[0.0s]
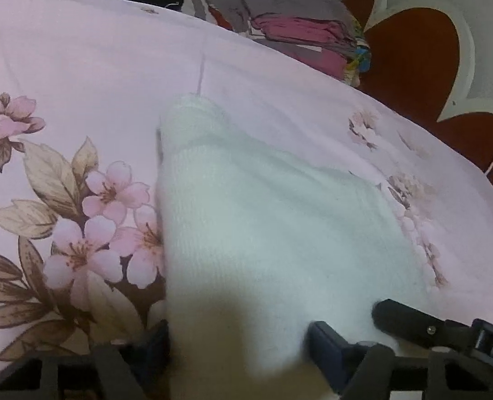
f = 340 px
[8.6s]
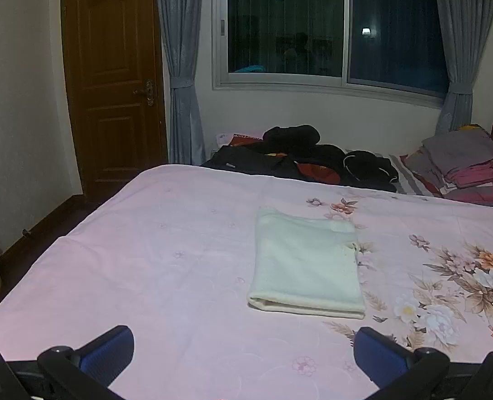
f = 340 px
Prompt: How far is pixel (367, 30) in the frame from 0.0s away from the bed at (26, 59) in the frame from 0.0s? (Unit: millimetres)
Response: around 1632 millimetres

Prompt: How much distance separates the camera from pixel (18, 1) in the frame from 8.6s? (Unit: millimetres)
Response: around 1699 millimetres

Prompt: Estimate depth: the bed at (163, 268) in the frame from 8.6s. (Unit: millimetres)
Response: around 577 millimetres

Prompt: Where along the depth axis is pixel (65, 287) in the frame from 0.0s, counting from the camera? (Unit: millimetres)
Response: around 131 millimetres

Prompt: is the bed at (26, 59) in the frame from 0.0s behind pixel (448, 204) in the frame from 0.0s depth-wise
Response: no

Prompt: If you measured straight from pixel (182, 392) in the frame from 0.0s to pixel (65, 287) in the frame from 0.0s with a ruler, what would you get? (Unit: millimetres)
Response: around 69 millimetres

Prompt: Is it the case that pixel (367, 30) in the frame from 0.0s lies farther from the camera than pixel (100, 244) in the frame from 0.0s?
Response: yes

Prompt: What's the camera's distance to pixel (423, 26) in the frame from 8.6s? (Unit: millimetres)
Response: around 1889 millimetres

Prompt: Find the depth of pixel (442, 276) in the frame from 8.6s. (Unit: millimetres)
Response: around 567 millimetres

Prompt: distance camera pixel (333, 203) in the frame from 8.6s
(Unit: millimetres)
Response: around 834 millimetres

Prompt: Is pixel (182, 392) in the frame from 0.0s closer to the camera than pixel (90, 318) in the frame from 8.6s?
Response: yes

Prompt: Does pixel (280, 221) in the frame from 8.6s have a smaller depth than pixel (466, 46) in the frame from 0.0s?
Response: yes

